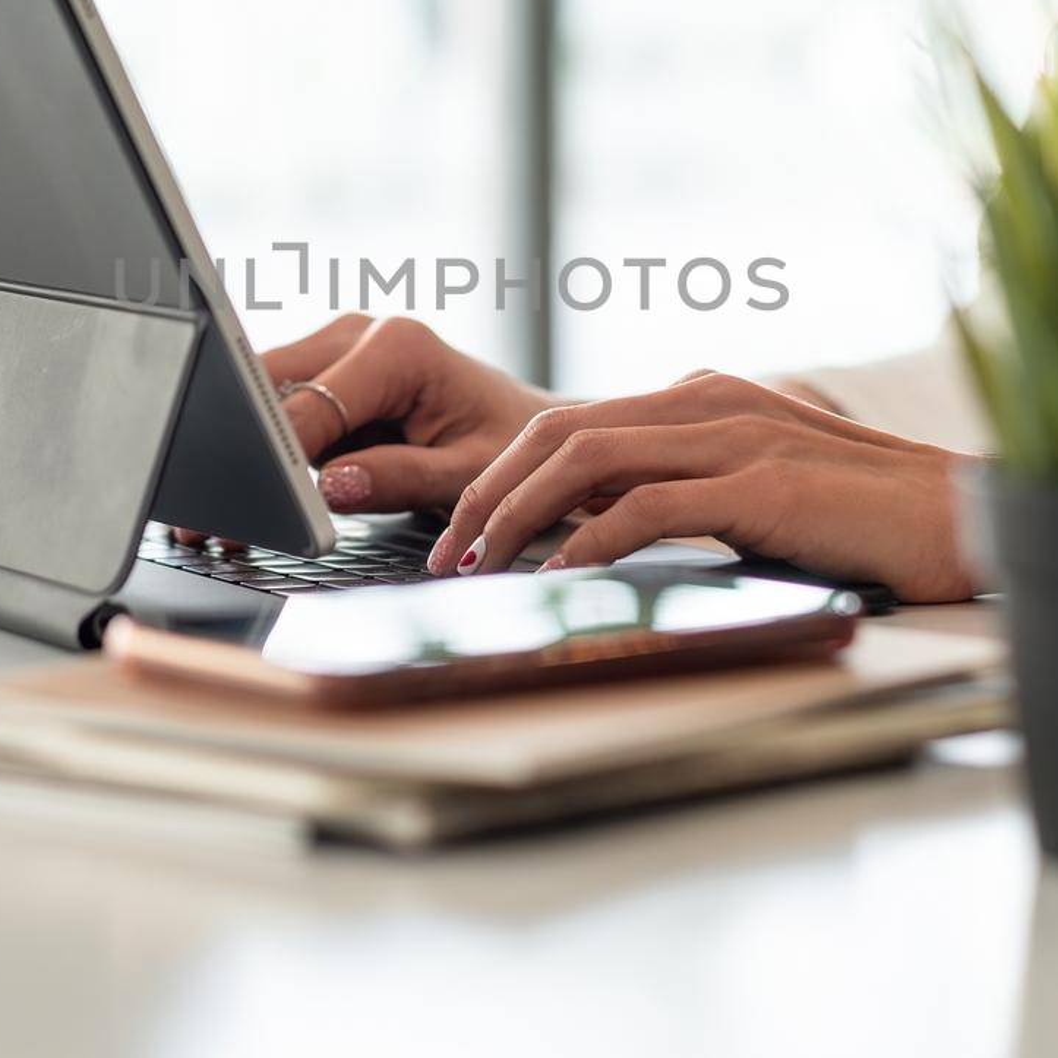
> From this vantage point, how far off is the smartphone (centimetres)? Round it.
80
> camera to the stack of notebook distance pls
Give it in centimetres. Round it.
74
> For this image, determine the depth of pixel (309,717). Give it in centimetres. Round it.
76
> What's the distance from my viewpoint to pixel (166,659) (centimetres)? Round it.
78
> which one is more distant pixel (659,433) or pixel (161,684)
pixel (659,433)
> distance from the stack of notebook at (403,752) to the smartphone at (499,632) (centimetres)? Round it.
7
